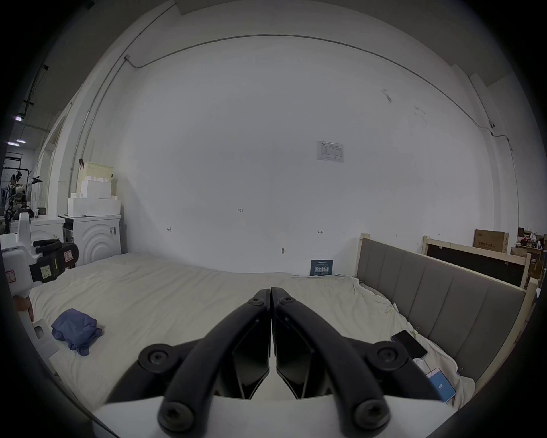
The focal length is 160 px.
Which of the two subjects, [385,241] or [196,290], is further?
[385,241]

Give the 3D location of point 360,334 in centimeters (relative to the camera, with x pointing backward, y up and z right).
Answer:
(-46.4, -44.3, 33.6)

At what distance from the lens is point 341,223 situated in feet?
3.888

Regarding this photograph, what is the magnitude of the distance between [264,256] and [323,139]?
103.7 cm

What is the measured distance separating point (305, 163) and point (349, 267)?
2.963 ft

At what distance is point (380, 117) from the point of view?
3.714 feet

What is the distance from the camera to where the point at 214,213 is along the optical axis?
120.6 cm

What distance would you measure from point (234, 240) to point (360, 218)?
1.007 meters

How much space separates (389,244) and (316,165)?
929mm

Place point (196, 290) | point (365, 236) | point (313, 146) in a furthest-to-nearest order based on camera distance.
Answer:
1. point (313, 146)
2. point (365, 236)
3. point (196, 290)

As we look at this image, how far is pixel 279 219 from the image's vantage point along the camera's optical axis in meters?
1.196

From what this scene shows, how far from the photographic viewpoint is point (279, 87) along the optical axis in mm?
1150

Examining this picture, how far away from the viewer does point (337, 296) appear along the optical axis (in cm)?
79.6

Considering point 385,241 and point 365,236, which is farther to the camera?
point 385,241

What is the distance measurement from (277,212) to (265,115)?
0.815 metres

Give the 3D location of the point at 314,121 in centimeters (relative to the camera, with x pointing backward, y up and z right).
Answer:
(-116.1, 81.7, 33.7)

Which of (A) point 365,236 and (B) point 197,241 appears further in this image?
(B) point 197,241

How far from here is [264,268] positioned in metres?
1.207

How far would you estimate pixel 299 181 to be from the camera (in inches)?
46.61

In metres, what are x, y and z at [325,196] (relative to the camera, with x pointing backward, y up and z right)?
(-1.183, 0.174, 0.395)

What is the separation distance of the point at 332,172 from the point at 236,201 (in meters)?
0.770

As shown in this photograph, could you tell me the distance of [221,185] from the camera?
119.8cm

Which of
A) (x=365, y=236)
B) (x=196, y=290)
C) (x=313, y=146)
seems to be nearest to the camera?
(x=196, y=290)
